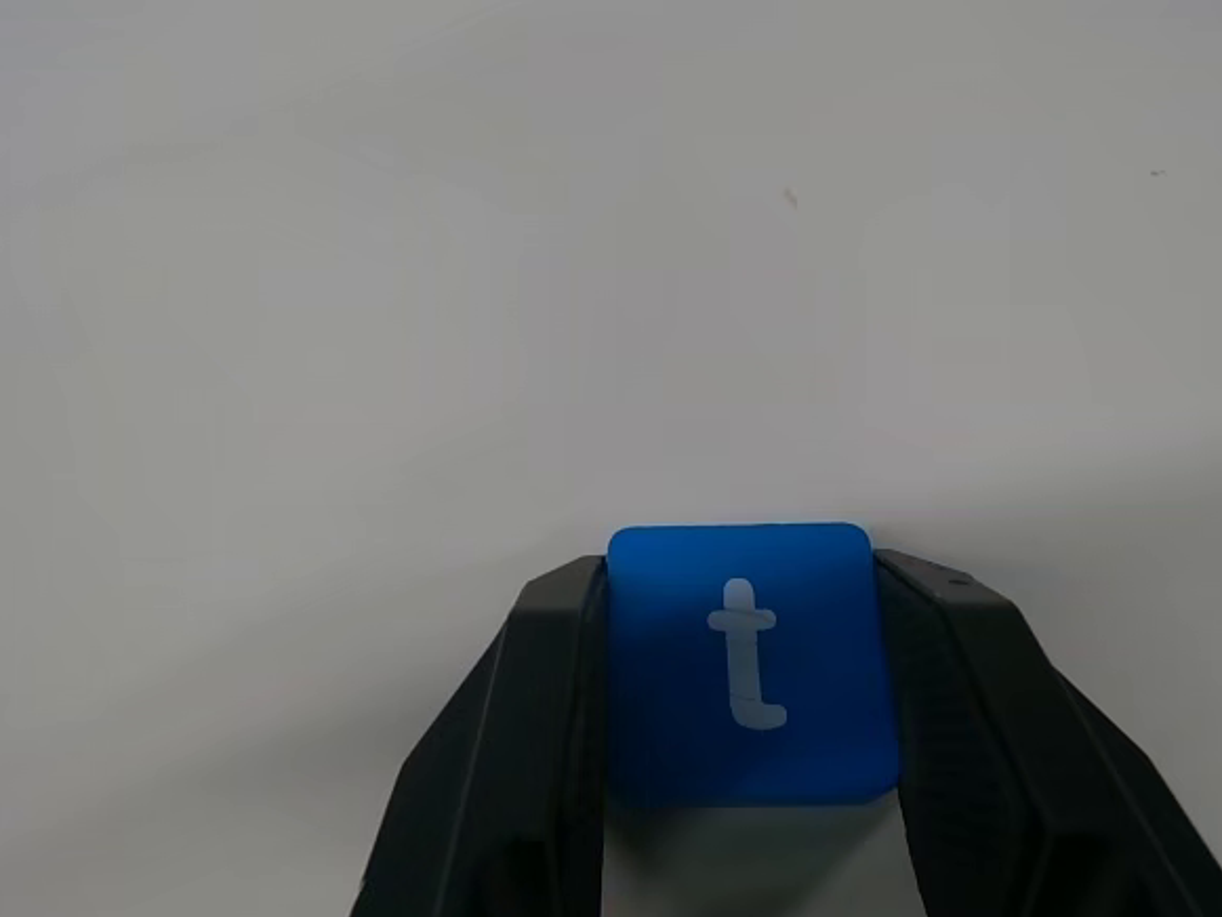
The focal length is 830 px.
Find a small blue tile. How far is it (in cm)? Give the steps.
Position in the image: (749, 688)
Edge pixels: (749, 527), (753, 805)
Span in the image = sqrt((753 - 749)^2 + (805 - 527)^2) = 278 px
Actual span ≈ 3.0 cm
Distance = focal length * actual span / span in the image = 830 * 3.0 / 278 = 9.0 cm
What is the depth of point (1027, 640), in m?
0.07
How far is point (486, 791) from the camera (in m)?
0.06
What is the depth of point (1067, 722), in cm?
6.5
